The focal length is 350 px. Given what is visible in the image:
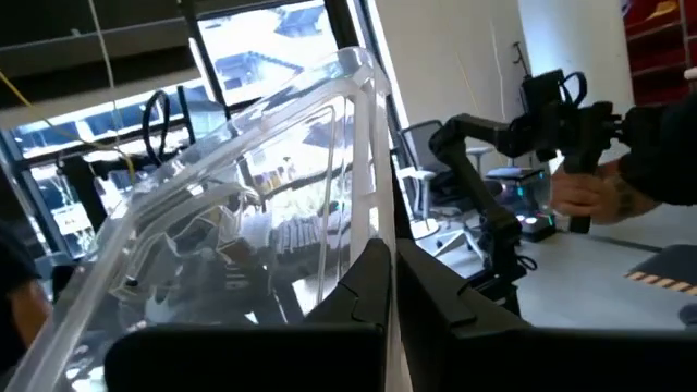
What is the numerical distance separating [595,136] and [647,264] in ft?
5.77

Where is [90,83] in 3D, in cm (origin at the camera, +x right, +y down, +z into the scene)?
(-201.9, -90.1, 269.7)

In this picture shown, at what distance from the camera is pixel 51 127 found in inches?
107.02

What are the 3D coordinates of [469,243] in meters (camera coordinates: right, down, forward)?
(0.890, 0.330, 2.648)

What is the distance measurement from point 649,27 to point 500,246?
3367 millimetres

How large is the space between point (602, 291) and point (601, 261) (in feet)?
1.06

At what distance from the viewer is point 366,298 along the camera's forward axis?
0.07 metres

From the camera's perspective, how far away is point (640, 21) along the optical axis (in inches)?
115.71

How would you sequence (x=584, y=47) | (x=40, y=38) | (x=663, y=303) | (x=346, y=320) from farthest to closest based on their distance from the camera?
(x=584, y=47), (x=40, y=38), (x=663, y=303), (x=346, y=320)

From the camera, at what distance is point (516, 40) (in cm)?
358.7

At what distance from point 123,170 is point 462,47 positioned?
3282 millimetres

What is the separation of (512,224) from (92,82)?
319.6 centimetres

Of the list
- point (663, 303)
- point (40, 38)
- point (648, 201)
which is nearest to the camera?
point (648, 201)

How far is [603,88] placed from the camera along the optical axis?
2.86 metres

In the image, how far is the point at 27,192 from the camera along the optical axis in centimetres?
268.4

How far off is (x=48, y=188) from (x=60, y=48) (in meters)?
1.08

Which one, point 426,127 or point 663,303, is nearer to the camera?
point 663,303

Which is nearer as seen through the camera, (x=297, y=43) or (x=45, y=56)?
(x=45, y=56)

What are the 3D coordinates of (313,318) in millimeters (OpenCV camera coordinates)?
(-7, 21, 62)

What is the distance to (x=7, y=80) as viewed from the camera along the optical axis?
253.5 centimetres

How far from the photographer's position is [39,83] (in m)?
2.60

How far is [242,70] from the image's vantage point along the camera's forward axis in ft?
10.38

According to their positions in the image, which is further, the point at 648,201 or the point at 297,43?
the point at 297,43
